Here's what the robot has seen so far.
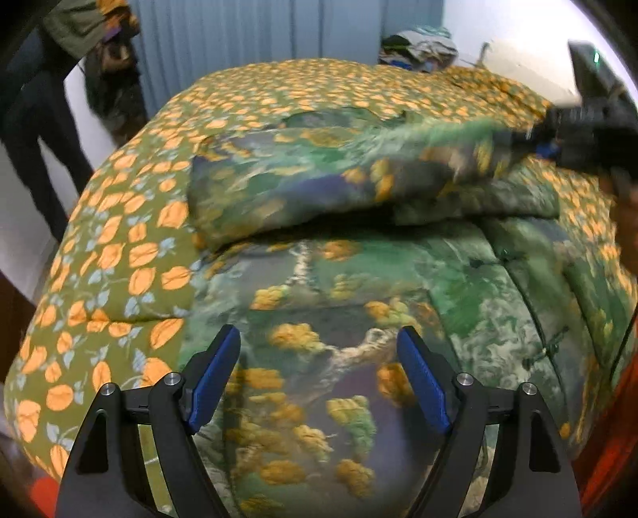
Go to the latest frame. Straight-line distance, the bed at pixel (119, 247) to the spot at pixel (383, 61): 242.0 cm.
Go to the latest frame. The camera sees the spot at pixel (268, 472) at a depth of 8.4 cm.
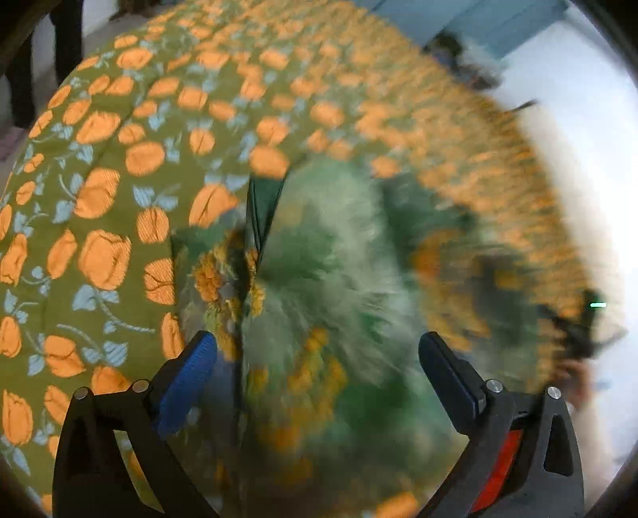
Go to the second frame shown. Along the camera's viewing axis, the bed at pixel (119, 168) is 14.2 cm out.
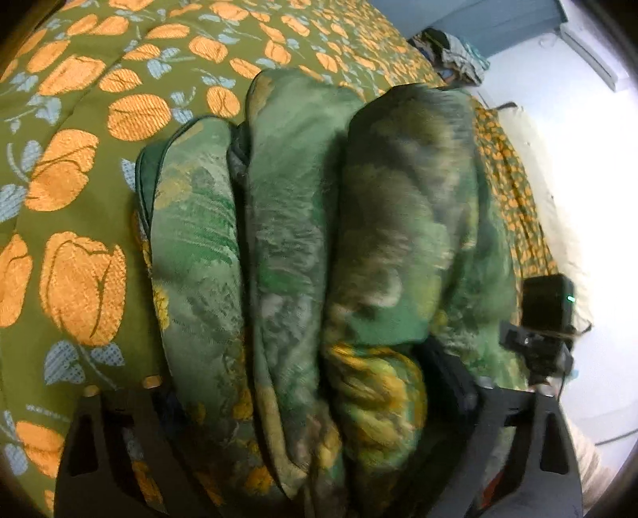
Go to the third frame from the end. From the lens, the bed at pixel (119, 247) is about 22.0 cm away.
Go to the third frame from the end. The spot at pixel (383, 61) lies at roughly 159.5 cm from the camera.
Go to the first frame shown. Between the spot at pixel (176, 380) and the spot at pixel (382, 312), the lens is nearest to the spot at pixel (176, 380).
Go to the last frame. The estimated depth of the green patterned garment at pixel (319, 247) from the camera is 7.0 cm.
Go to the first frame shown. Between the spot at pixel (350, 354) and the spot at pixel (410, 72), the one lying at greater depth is the spot at pixel (410, 72).
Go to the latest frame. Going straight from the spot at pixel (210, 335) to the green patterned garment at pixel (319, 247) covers 4.0 cm.
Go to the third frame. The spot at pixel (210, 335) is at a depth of 6.4 cm.
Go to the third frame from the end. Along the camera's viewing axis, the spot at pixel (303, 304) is 14.9 cm out.
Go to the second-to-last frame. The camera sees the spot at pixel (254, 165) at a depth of 20.4 cm.
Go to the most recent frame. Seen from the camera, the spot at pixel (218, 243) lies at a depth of 7.0 cm.
